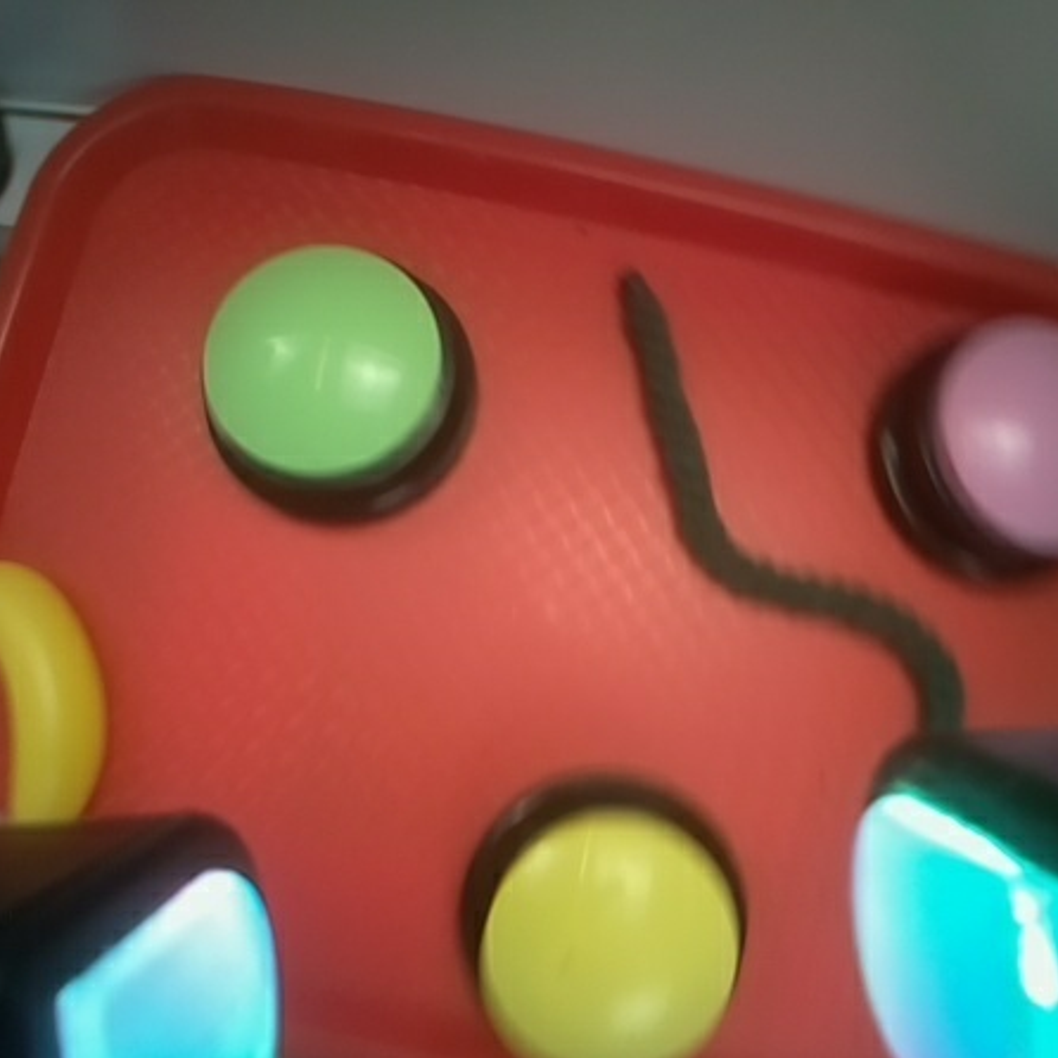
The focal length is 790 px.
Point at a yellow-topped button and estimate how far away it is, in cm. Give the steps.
Pixel: (608, 945)
Endpoints: (473, 966), (740, 900)
Size in pixels = √((740 - 473)² + (966 - 900)²) = 275 px
Actual size ≈ 7.7 cm
Depth = focal length · actual size / size in pixels = 790 · 7.7 / 275 = 22.1 cm
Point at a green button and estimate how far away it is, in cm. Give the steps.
Pixel: (321, 368)
Endpoints: (205, 362), (444, 362)
Size in pixels = 444 - 205 = 239 px
Actual size ≈ 7.1 cm
Depth = focal length · actual size / size in pixels = 790 · 7.1 / 239 = 23.5 cm
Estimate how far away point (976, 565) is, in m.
0.255
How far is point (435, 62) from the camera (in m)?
0.242
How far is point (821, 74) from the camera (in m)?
0.221
